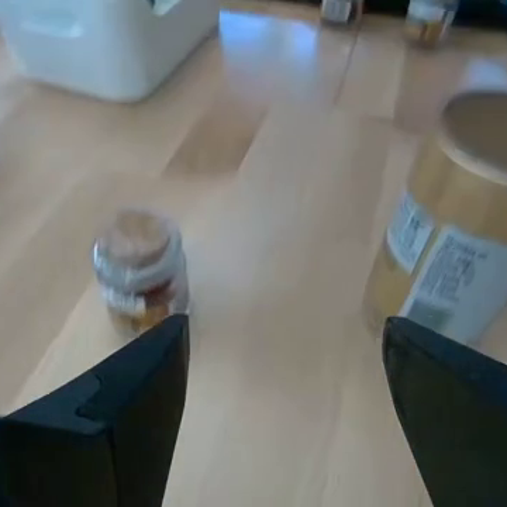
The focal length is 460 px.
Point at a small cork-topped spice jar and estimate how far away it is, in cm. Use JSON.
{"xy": [137, 251], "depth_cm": 18.6}
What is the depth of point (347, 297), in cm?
24.2
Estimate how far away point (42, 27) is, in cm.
32.5
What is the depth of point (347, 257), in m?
0.260
